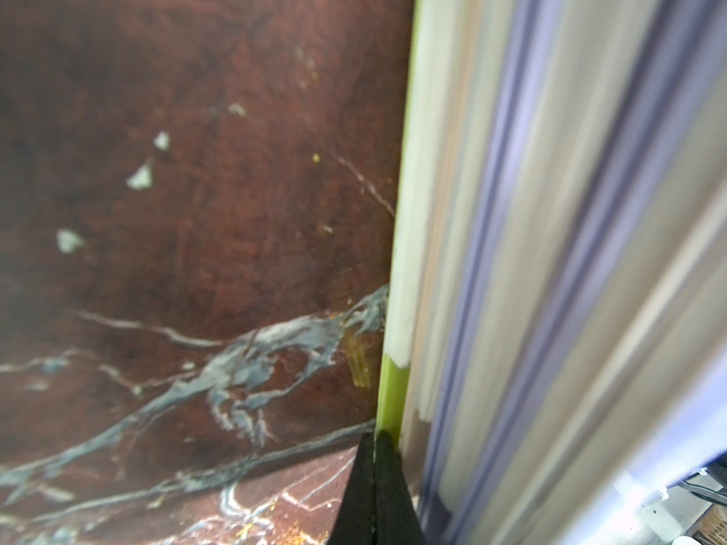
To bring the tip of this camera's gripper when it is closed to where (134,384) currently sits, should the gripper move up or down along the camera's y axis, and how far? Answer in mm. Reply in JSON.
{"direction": "up", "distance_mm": 28}

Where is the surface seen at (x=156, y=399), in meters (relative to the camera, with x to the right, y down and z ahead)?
(-0.045, 0.026, 0.069)

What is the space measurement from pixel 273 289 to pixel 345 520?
47mm

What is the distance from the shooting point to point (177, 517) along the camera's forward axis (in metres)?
0.09

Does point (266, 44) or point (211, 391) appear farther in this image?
point (211, 391)

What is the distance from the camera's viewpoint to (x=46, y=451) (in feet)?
0.22

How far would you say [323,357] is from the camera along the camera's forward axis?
7.9 cm

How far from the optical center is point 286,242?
0.205 ft

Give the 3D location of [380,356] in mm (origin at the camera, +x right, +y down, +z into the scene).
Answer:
(5, 22, 86)

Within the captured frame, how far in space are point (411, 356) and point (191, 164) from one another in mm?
65

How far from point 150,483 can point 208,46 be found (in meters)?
0.09

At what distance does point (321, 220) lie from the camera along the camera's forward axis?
63 mm

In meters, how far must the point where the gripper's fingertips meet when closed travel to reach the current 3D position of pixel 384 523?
0.03

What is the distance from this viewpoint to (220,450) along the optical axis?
0.267 ft

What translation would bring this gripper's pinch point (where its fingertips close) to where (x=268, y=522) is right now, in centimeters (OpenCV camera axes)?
(-3.5, 2.8, 0.8)

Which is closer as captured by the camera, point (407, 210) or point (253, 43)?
point (253, 43)

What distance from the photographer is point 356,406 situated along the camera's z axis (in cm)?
9.2

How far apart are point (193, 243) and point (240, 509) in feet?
0.27

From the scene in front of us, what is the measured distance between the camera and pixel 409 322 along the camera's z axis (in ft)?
0.26

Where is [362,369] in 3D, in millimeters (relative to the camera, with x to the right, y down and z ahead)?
(0, 26, 86)

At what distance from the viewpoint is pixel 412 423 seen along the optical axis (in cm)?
8.7

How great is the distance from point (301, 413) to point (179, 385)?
31mm

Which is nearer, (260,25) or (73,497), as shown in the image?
(260,25)
